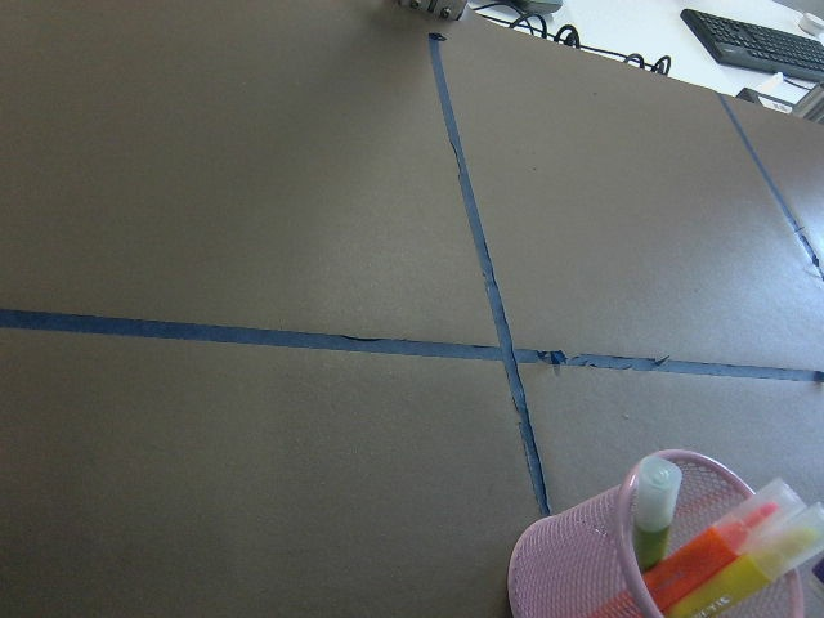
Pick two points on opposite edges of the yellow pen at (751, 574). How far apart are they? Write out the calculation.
True size: about 1.5 cm
Edges: (741, 556), (760, 588)
Size in pixels = sqrt((760 - 741)^2 + (588 - 556)^2) = 37 px
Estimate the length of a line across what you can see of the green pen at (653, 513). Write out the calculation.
True size: about 1.7 cm
Edges: (635, 510), (673, 518)
Size in pixels = sqrt((673 - 635)^2 + (518 - 510)^2) = 39 px
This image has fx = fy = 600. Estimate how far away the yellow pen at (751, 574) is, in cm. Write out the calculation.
Depth = focal length * true size / size in pixels = 600 * 1.5 / 37 = 24.3 cm
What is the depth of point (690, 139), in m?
0.65
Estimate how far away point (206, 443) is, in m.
0.29
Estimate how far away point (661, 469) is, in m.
0.23
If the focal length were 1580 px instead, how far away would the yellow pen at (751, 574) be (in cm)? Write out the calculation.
Depth = focal length * true size / size in pixels = 1580 * 1.5 / 37 = 64.1 cm
